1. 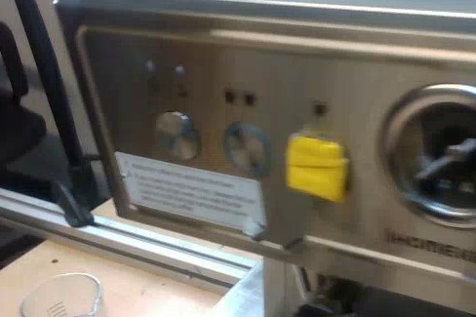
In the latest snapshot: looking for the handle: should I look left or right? left
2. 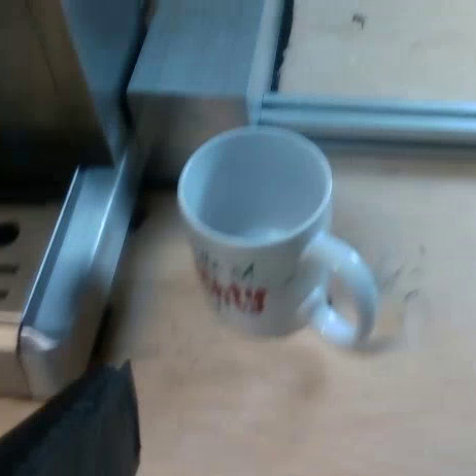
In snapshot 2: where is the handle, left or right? right
